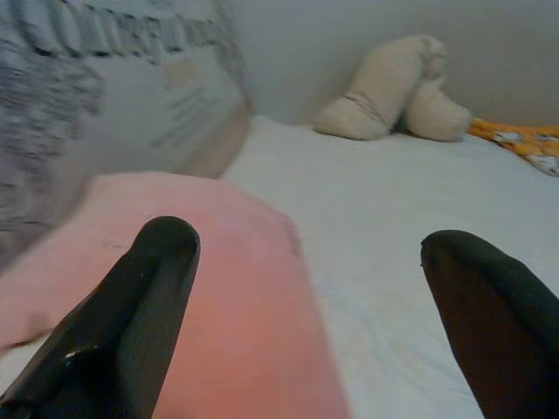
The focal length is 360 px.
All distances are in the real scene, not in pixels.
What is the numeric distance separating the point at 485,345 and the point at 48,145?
39.3cm

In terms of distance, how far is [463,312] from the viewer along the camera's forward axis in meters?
0.083

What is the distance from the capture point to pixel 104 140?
0.435m

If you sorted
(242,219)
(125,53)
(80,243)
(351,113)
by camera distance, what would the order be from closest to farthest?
(80,243) → (242,219) → (125,53) → (351,113)

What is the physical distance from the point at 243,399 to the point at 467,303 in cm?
14.8

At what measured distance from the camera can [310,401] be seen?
0.741ft

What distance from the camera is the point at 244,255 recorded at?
288mm

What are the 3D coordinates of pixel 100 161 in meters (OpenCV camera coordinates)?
(-0.218, -0.057, 0.423)

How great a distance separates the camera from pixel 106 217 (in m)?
0.287

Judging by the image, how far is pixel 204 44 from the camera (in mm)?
862

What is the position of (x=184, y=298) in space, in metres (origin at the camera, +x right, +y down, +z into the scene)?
(-0.026, 0.023, 0.092)

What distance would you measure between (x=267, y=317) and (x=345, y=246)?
32.8 cm

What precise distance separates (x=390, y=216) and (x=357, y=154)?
13.36 inches

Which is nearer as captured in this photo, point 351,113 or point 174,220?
point 174,220

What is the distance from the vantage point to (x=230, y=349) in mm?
204

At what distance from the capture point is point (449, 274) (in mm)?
90

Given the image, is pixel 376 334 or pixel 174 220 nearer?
pixel 174 220

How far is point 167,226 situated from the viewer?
0.307 ft

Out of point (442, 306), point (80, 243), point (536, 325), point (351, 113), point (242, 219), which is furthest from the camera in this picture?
point (351, 113)

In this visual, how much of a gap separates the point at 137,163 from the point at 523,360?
519 millimetres

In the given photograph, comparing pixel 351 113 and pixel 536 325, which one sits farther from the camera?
pixel 351 113

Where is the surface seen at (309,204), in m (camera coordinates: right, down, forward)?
(0.049, -0.008, 0.677)
